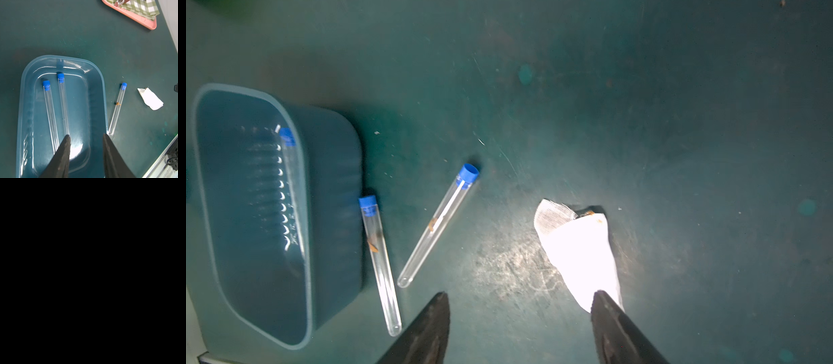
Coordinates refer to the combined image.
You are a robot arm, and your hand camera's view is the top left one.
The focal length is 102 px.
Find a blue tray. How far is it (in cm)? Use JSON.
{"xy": [81, 98], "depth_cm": 26.9}
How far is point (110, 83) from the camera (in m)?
0.321
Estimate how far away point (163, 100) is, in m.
0.416
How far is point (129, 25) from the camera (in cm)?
40.9
